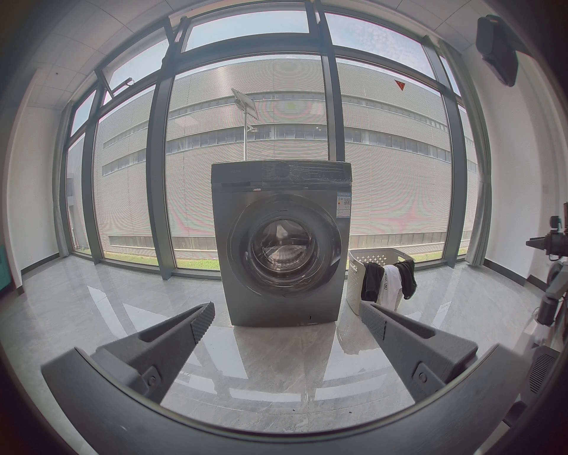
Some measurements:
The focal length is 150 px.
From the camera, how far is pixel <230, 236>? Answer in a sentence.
From where the picture was taken, pixel <230, 236> is about 0.633 m away.
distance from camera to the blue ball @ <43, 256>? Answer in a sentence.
The camera can't see the blue ball from here.
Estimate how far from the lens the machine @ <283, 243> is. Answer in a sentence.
The depth of the machine @ <283, 243> is 0.670 m.
